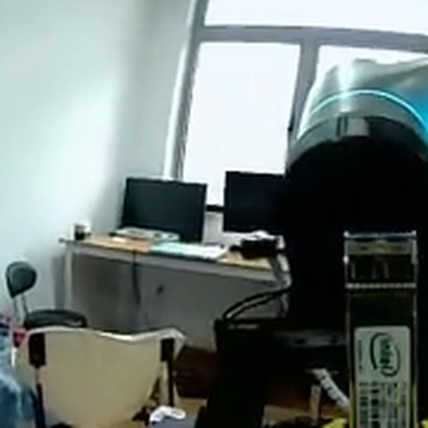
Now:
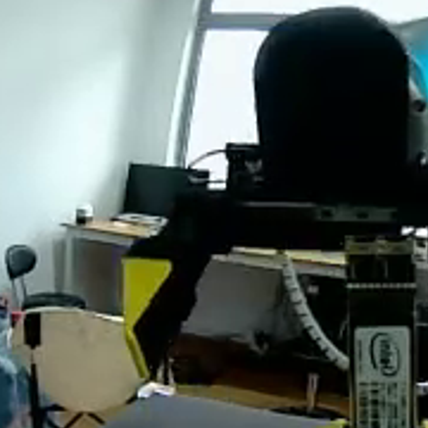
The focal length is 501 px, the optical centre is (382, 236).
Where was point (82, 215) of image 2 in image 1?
[80, 230]
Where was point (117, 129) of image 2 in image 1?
[113, 144]
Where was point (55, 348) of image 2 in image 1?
[61, 368]
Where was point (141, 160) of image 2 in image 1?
[138, 174]
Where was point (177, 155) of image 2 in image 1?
[173, 169]
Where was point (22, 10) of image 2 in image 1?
[17, 27]
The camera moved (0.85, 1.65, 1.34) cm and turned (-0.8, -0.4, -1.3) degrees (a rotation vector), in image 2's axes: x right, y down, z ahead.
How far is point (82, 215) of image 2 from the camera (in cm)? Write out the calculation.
Same point in image 1: (80, 230)
Lens distortion: too large to triangulate
Depth ≈ 238.1 cm
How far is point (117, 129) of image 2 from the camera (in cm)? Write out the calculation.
Same point in image 1: (113, 144)
Lens distortion: too large to triangulate
Depth ≈ 283.5 cm
